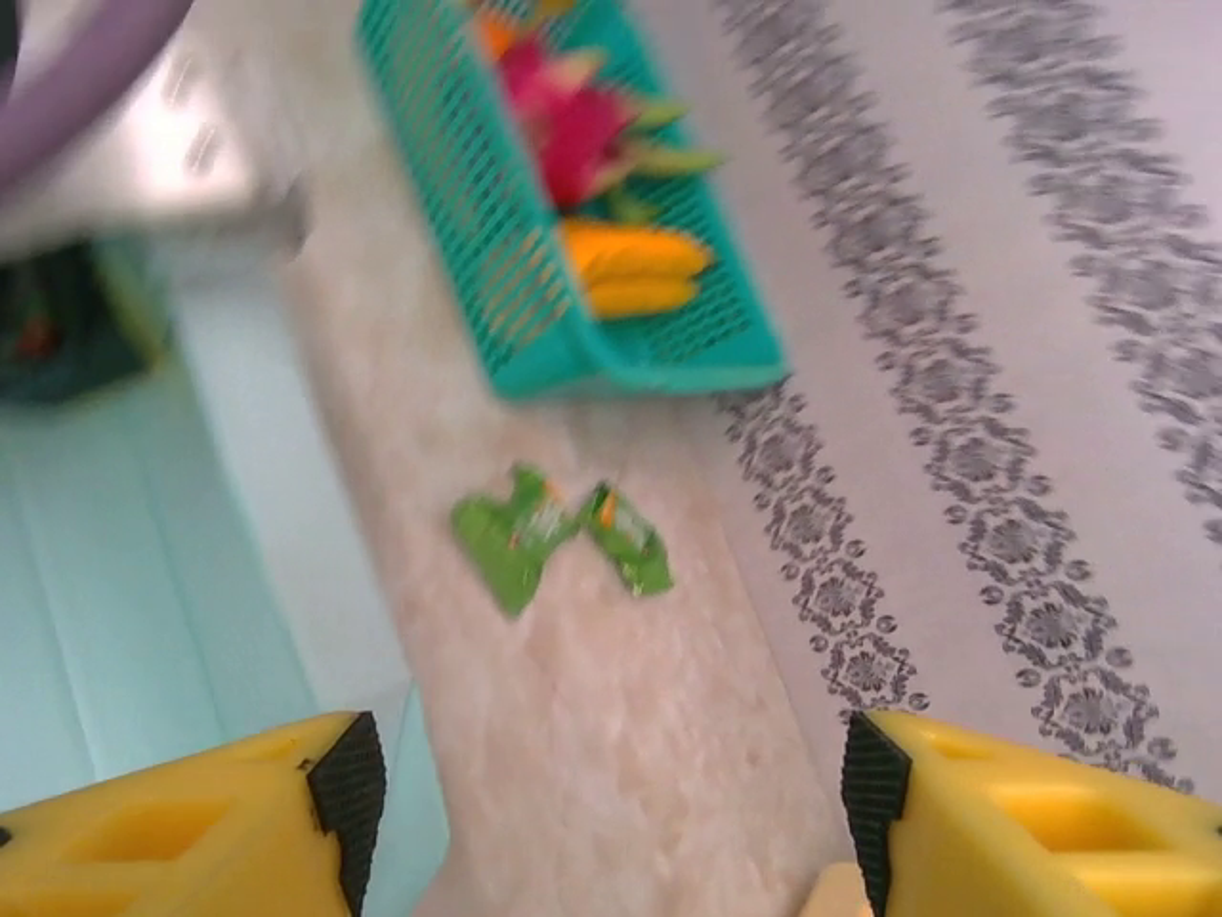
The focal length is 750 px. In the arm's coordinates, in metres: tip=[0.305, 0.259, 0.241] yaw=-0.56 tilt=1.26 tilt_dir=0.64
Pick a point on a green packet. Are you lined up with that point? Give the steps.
Green packet: at (634, 545)
Spot straight below the gripper: (19, 911)
Error right in the picture ≈ 0.252 m
Error up in the picture ≈ 0.224 m
Picture right, in the arm's axes = (cos(yaw), sin(yaw)) = (cos(-0.56), sin(-0.56)) = (0.847, -0.531)
Picture up, in the arm's axes = (-sin(yaw), cos(yaw)) = (0.531, 0.847)
Move = error right × picture right + error up × picture up = 0.252 × (0.847, -0.531) + 0.224 × (0.531, 0.847) = (0.332, 0.056) m
Goal = tip + move = (0.305, 0.259) + (0.332, 0.056) = (0.637, 0.315) m
Length of the move = √(0.332² + 0.056²) = 0.337 m
Lined up (within 0.02 m)? 0.337 ≥ 0.02, so no
